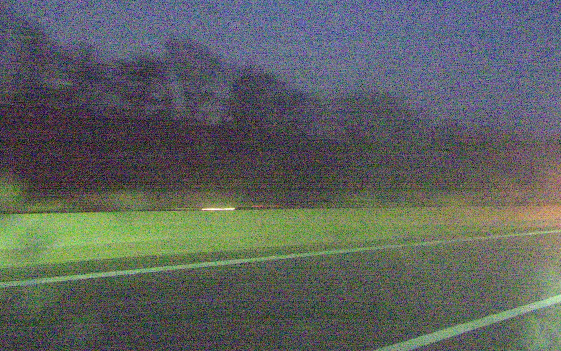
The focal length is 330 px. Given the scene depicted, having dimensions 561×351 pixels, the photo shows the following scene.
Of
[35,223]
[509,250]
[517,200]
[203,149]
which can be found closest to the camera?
[35,223]

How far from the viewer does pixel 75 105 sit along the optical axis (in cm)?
3617

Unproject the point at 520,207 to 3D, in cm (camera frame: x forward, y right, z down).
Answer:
(1461, 1070, 138)

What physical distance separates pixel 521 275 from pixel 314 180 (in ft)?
117

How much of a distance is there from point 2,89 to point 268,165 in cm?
2527

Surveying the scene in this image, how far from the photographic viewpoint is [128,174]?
3141 cm

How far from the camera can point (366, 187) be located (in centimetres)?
4481

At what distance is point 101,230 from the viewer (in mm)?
6623

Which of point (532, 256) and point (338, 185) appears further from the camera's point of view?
point (338, 185)

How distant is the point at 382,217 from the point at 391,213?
0.47 metres

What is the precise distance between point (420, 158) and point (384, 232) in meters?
62.1

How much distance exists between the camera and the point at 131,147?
3526 cm

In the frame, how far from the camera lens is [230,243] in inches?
306

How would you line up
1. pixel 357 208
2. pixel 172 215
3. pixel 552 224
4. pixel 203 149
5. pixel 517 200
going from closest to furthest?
pixel 172 215, pixel 357 208, pixel 552 224, pixel 517 200, pixel 203 149

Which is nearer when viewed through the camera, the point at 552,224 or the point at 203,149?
the point at 552,224

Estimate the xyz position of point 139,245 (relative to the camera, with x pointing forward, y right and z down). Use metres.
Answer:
(6.81, -2.90, 1.39)

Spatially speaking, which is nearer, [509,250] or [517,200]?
[509,250]

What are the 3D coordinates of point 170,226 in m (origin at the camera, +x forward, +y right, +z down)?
(7.31, -2.44, 1.10)

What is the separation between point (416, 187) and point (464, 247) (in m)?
43.8

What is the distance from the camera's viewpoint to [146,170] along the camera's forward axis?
33.4 metres

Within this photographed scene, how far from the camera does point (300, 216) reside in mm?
8957

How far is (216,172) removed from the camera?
36.4 m

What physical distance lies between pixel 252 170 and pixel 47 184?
1924cm
